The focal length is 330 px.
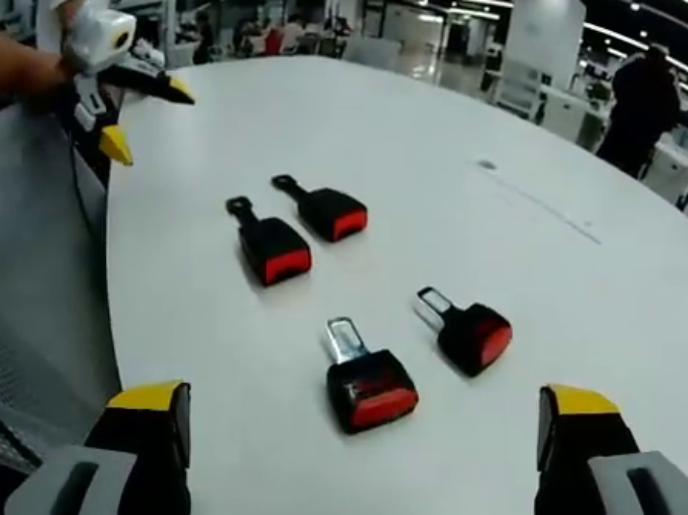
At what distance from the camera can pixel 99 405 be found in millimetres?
181

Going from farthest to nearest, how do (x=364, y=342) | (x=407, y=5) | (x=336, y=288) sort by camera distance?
(x=407, y=5), (x=336, y=288), (x=364, y=342)

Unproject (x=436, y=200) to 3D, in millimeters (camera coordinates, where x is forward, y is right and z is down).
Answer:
(437, 129, -78)

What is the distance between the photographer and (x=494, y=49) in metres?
4.234

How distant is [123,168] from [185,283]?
331 millimetres

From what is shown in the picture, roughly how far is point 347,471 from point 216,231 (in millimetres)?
277

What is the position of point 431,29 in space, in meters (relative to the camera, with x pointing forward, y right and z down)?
(4.905, 1.654, -4.266)

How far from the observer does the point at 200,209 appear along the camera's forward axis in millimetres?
375

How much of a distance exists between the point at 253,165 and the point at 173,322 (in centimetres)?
30.2

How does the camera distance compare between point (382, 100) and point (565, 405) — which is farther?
point (382, 100)

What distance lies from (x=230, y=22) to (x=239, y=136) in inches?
250.49

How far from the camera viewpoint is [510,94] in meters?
2.779

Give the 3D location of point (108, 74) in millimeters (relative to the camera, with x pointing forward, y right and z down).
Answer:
(252, -269, -198)

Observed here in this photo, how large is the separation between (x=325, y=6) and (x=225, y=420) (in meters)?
7.098

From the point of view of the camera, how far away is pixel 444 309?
277 millimetres

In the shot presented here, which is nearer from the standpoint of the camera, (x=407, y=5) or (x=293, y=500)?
(x=293, y=500)

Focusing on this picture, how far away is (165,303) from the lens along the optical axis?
0.261 metres

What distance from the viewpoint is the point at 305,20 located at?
5189 millimetres

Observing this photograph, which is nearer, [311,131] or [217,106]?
[311,131]

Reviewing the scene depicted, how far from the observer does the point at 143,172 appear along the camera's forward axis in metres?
0.441

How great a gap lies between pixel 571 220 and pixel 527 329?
0.288 meters

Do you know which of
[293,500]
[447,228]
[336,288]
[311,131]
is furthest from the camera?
[311,131]

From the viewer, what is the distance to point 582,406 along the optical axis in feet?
0.252
